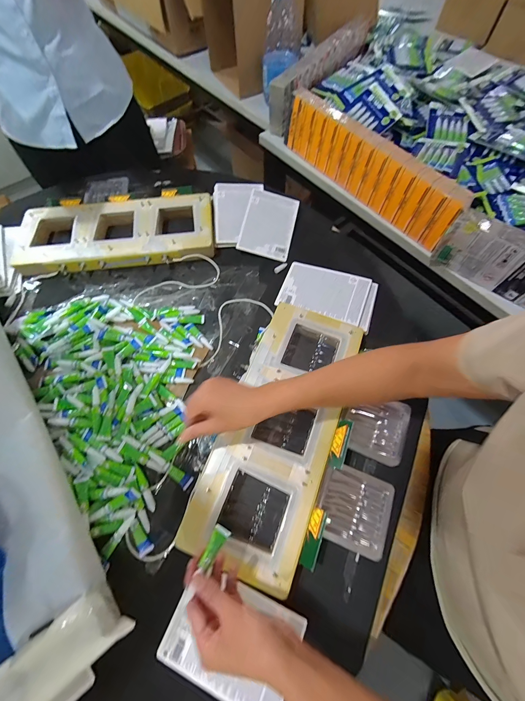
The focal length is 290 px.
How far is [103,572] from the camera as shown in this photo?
0.378m

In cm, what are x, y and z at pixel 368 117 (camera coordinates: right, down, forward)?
(26.7, -58.7, 72.7)

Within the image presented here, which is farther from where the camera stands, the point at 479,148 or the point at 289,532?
the point at 479,148

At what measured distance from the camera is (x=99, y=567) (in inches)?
14.90

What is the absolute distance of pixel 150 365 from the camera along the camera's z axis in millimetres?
526

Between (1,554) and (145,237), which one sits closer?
(1,554)

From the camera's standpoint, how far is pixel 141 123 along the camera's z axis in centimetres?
81.2

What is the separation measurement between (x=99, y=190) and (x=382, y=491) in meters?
0.933

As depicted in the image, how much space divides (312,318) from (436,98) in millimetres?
722

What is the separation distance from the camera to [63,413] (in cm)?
48.1

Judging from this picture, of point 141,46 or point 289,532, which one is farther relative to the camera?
point 141,46

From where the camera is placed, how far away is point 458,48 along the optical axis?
0.989m

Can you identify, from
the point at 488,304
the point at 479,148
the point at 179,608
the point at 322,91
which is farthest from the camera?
the point at 322,91

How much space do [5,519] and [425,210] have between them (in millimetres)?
873

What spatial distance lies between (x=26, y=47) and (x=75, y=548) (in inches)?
35.76

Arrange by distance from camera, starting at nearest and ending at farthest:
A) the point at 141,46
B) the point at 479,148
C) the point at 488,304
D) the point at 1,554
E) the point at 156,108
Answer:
the point at 1,554 → the point at 488,304 → the point at 479,148 → the point at 141,46 → the point at 156,108

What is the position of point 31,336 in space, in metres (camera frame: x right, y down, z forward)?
(-0.447, -0.026, 0.559)

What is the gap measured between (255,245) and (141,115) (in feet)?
1.795

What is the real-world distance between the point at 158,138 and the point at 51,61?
0.535 meters

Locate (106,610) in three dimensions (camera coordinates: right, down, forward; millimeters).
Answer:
(-190, 316, 349)

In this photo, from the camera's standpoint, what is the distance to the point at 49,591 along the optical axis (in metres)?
0.333

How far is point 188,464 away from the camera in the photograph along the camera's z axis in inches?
18.71

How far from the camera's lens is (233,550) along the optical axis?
388 mm
